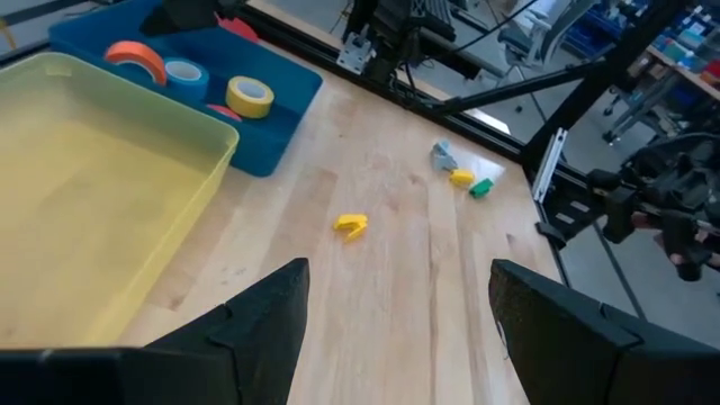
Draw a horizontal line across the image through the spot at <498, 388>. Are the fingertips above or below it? above
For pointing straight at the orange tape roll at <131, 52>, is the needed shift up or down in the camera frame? up
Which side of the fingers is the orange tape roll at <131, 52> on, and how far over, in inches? left: 10.1
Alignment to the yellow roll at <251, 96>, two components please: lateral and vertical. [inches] left: 6.3, then up: 1.1
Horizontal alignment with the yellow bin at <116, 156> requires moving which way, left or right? left
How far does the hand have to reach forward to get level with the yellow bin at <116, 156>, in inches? 10.2
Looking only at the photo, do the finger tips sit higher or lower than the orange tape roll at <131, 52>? lower
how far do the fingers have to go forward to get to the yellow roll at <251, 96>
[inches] 16.0
